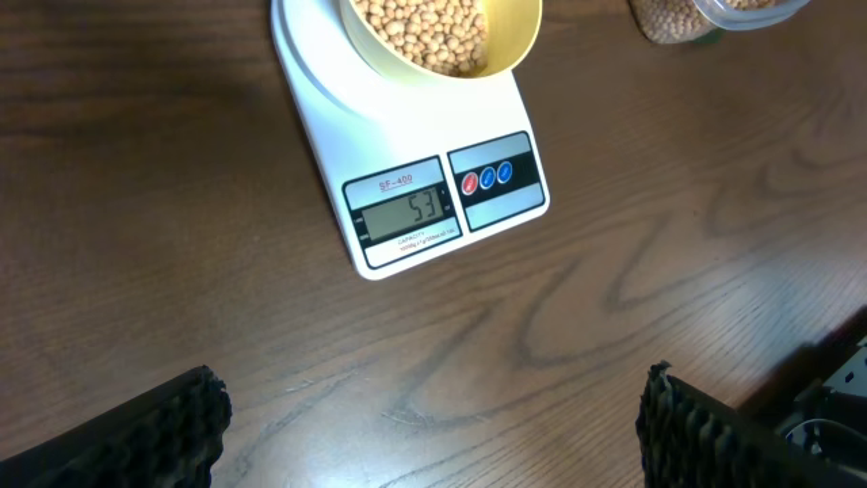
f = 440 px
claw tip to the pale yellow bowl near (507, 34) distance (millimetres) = 241
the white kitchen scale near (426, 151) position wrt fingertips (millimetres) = left: 7, up: 1 and forward: 209
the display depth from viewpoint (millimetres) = 279
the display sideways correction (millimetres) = left: 15
